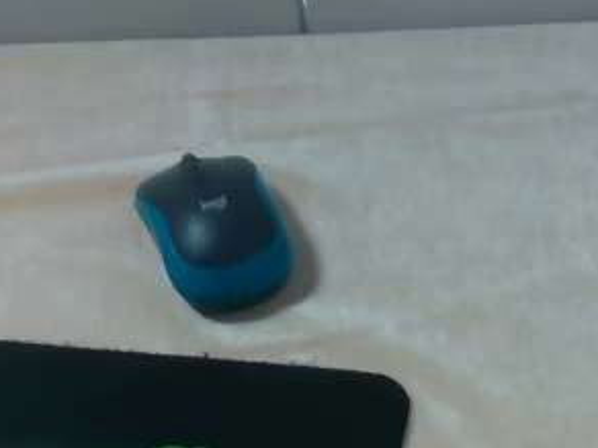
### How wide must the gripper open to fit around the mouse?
5.4 centimeters

